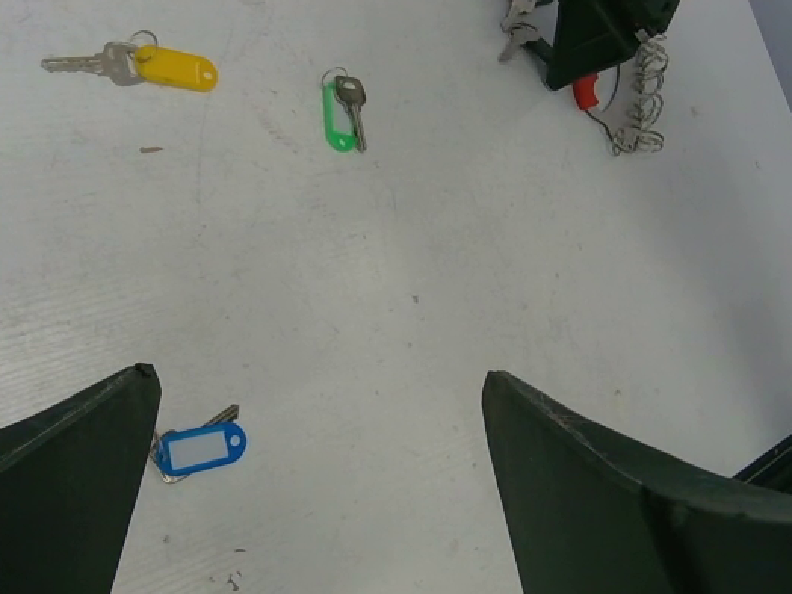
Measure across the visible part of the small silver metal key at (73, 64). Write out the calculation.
Actual size ~ 4.5 cm
Edge pixels: (41, 64), (129, 64)
Apparent size = 129 - 41 = 88 px
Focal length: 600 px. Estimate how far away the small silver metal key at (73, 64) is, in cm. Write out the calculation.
Distance = focal length * actual size / apparent size = 600 * 4.5 / 88 = 30.7 cm
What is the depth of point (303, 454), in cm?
33.6
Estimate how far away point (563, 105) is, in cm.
49.0
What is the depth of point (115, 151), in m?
0.323
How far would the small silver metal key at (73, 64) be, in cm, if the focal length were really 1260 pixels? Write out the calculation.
Distance = focal length * actual size / apparent size = 1260 * 4.5 / 88 = 64.4 cm
